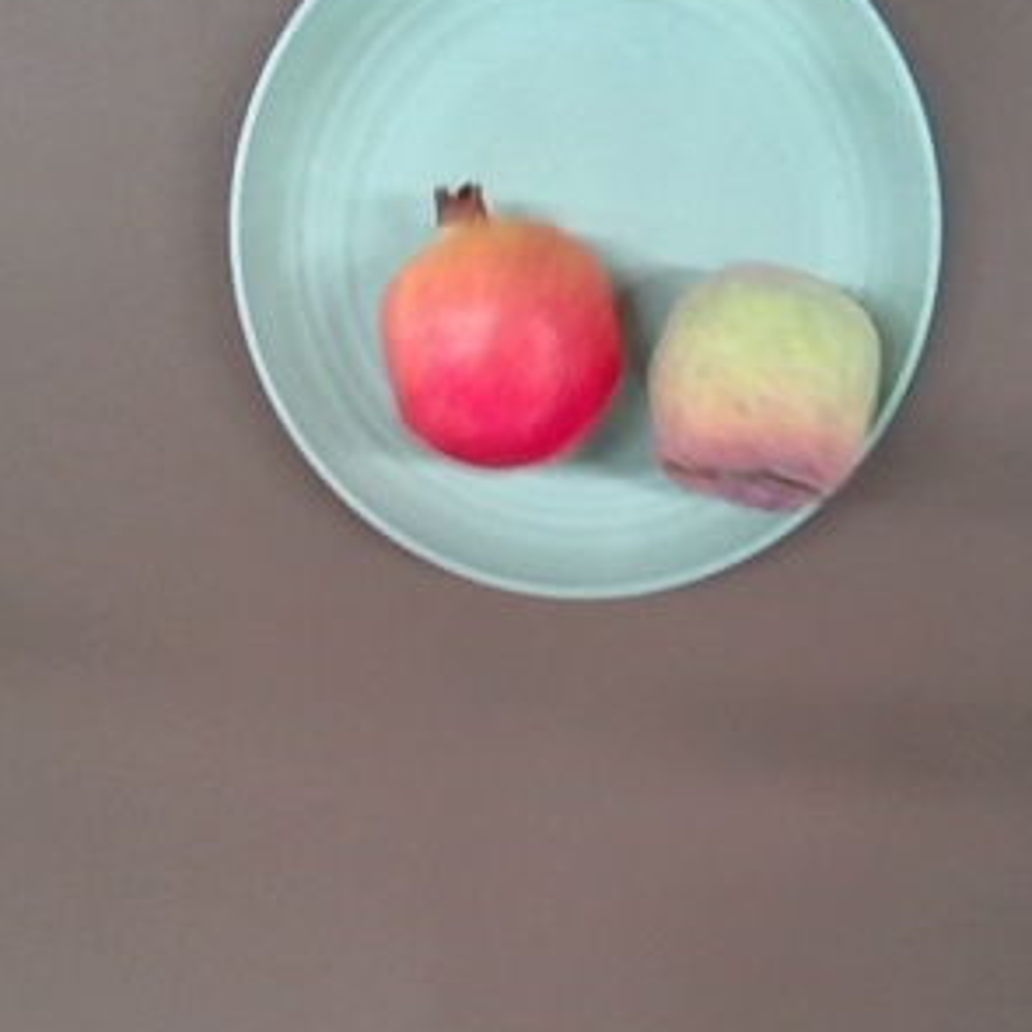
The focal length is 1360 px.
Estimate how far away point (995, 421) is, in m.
0.472
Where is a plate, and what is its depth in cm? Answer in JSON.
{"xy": [592, 8], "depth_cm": 42.7}
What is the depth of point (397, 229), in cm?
45.2
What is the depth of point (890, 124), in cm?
42.5
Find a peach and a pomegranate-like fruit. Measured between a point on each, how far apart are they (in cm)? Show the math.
Peach: at (760, 379), depth ≈ 40.5 cm
Pomegranate-like fruit: at (498, 344), depth ≈ 38.5 cm
Offset across the image ≈ 7.8 cm
Depth offset = 40.5 - 38.5 = 2.0 cm
Straight-line distance = √(offset across the image² + depth offset²) = √(7.8² + 2.0²) = 8.1 cm
